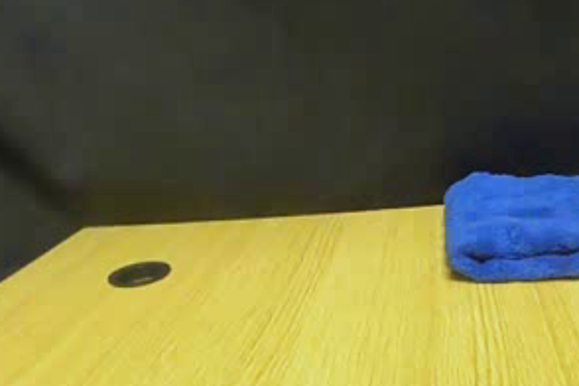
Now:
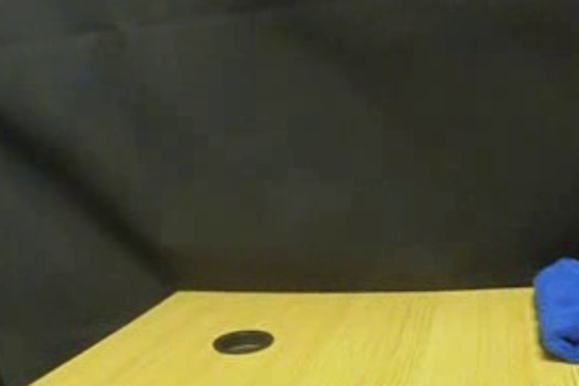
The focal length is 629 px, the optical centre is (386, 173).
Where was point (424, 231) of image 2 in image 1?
[325, 152]
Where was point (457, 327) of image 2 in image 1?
[361, 249]
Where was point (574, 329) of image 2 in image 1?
[479, 244]
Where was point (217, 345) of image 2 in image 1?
[113, 279]
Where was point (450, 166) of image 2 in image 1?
[347, 81]
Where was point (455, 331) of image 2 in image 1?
[359, 254]
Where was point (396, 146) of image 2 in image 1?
[290, 63]
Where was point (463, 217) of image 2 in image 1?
[365, 135]
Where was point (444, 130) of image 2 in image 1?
[339, 44]
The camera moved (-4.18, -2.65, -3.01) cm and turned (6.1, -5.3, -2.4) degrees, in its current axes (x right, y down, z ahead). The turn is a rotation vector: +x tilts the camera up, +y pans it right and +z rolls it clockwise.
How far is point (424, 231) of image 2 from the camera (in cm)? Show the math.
In image 1: (325, 152)
Lens distortion: too large to triangulate
Depth ≈ 63.6 cm
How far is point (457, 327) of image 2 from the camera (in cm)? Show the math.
In image 1: (361, 249)
Lens distortion: too large to triangulate
Depth ≈ 55.4 cm
